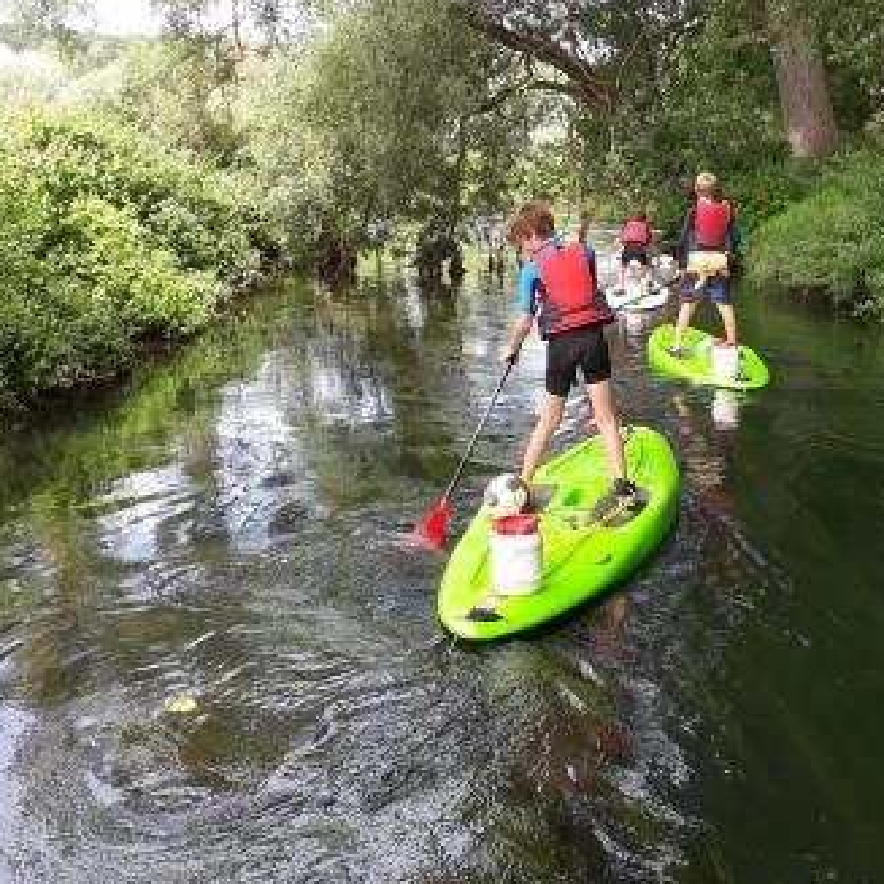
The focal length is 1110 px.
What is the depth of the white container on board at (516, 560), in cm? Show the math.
Edges: (516, 513), (516, 596)
True size ≈ 37.9 cm
Size in the image = 596 - 513 = 83 px
Distance from the camera = focal length × true size / size in the image = 1110 × 37.9 / 83 = 506.9 cm
